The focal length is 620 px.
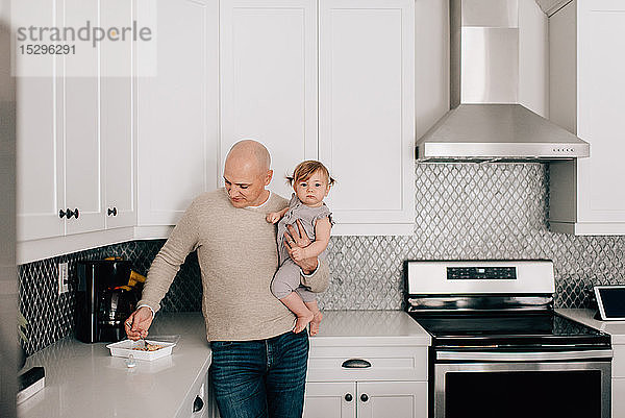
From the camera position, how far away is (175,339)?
2.36 m

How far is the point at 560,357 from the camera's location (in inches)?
101

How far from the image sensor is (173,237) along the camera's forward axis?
2.27m

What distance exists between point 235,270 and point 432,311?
127cm

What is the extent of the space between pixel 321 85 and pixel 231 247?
95 centimetres

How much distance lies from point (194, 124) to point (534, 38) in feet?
5.87

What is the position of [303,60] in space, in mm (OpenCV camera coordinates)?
(-39, -654, 2756)

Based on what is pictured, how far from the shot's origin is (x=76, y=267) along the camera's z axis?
2289mm

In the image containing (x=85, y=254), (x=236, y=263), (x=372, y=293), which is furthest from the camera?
(x=372, y=293)

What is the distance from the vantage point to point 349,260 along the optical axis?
3.12 m

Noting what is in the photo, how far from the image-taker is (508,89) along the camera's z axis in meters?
2.95

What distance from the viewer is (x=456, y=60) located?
9.85 feet

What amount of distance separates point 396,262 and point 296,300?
1.01 metres

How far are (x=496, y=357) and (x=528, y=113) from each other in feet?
3.75

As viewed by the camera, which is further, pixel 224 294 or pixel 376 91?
pixel 376 91

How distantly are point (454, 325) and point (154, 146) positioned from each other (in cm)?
152

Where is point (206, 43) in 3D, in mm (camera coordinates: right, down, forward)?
(-454, -711, 2678)

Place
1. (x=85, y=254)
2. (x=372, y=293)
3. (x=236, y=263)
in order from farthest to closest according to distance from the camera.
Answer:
(x=372, y=293) > (x=85, y=254) > (x=236, y=263)

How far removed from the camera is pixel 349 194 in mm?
2768

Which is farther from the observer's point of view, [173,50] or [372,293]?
[372,293]

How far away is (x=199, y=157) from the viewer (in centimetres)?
263

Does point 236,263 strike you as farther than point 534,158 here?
No

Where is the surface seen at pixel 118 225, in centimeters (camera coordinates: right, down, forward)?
(-67, 6, 214)
